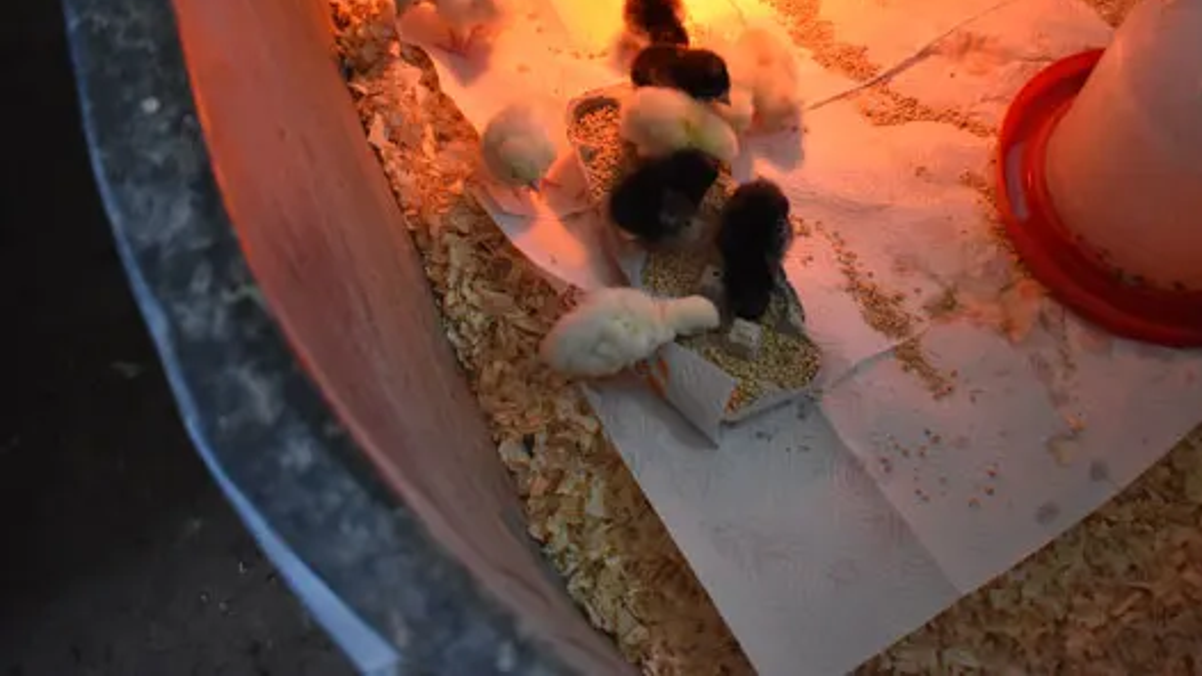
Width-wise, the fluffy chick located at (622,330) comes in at 4.1 centimeters.
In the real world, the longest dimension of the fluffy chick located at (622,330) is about 9.3 centimeters.
